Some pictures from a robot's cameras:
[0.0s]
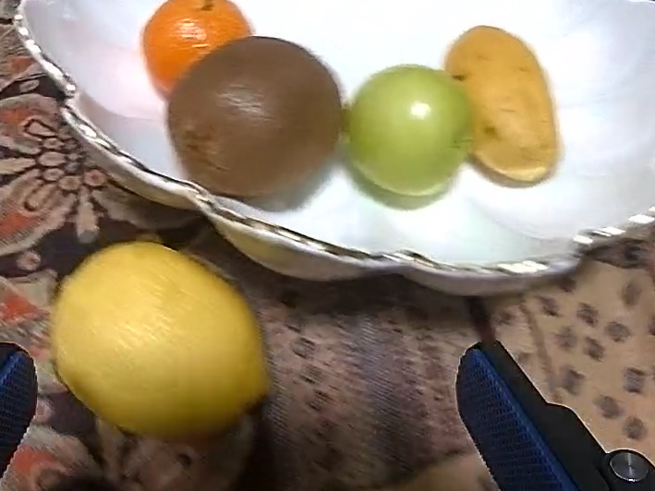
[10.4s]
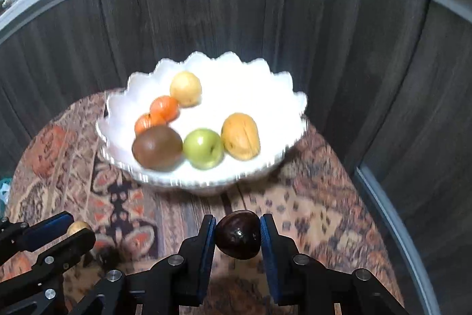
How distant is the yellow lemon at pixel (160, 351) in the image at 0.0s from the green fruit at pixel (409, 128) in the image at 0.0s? 11.0 centimeters
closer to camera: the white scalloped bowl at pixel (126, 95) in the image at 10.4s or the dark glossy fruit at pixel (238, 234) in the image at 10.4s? the dark glossy fruit
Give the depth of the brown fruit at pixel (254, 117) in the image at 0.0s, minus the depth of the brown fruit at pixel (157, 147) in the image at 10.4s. -4.7 centimeters
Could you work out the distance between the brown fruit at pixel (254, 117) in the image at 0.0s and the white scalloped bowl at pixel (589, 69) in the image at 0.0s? 17.3 centimeters
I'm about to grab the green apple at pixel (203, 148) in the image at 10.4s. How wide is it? 4.8 centimeters
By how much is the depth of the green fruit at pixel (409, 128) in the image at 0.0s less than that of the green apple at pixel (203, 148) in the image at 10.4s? 4.7 centimeters
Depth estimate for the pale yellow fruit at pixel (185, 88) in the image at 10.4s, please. 30.8 centimeters
